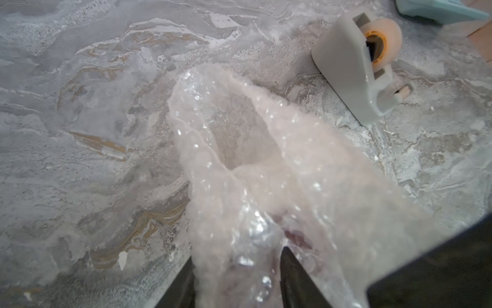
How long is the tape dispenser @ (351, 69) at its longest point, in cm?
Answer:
10.7 cm
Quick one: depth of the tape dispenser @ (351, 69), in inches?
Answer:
7.5 in
